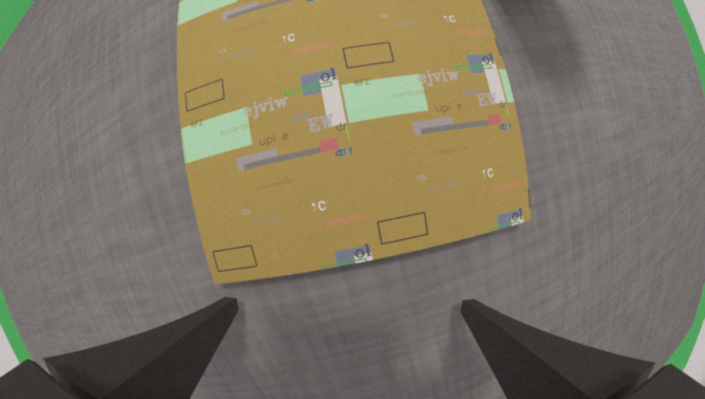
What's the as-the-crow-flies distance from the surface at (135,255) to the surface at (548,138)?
About 24.2 centimeters.

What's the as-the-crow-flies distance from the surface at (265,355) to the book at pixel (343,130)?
About 12.3 centimeters.

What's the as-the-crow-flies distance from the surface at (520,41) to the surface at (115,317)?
About 30.8 centimeters.

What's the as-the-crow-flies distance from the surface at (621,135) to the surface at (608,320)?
About 14.7 centimeters.

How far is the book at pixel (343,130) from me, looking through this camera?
Its depth is about 10.5 centimeters.

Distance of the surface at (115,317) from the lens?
The depth is 12.3 centimeters.

